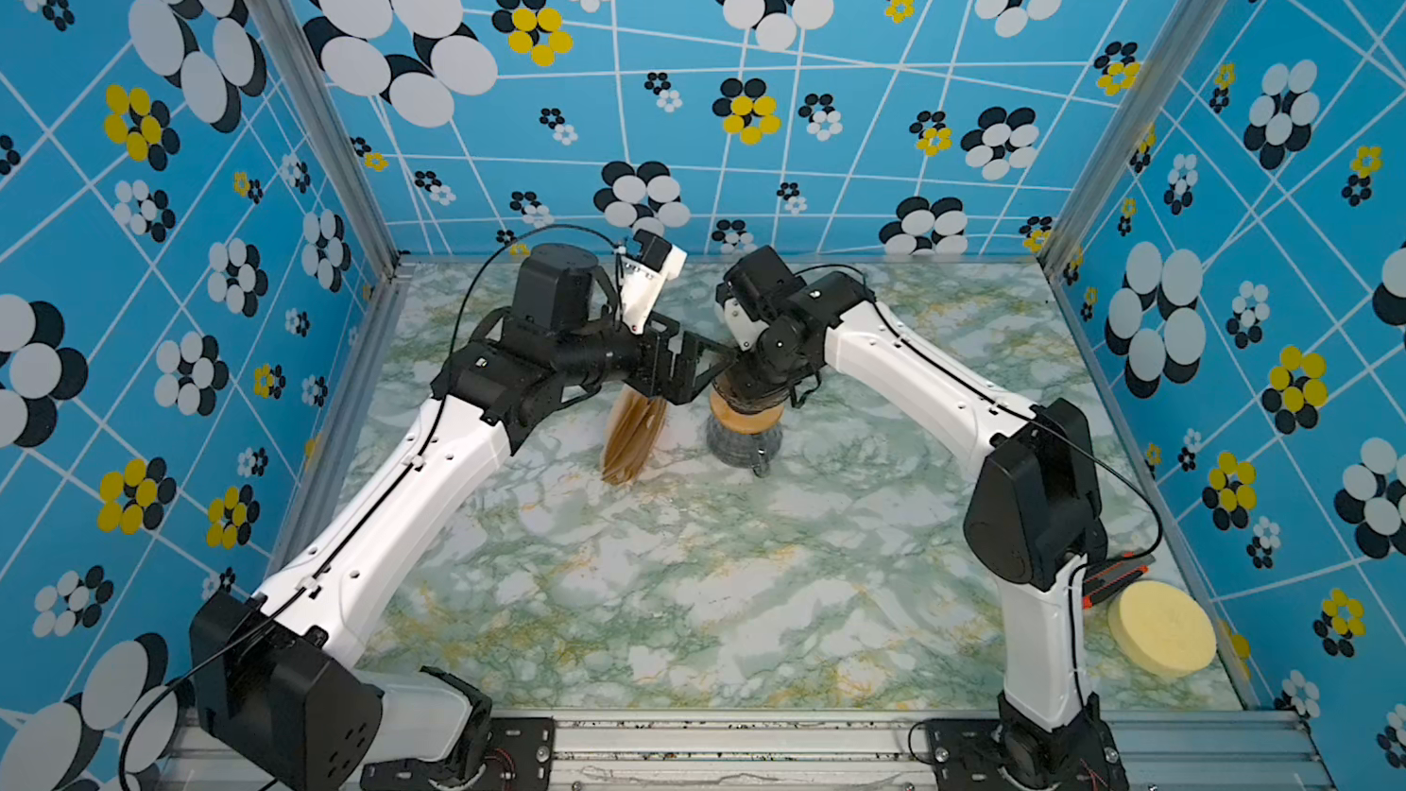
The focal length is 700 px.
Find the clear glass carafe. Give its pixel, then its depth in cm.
(757, 451), 90.1 cm
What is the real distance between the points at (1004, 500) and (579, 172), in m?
0.835
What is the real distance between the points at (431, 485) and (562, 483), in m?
0.507
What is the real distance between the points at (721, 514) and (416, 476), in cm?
53.8
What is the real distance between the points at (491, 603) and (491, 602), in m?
0.001
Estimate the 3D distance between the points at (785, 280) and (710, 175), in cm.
47.2
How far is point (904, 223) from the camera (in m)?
1.217
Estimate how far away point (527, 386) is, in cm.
52.7
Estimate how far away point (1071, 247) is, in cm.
120.2
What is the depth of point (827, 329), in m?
0.631
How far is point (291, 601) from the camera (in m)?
0.414
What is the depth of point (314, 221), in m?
1.058
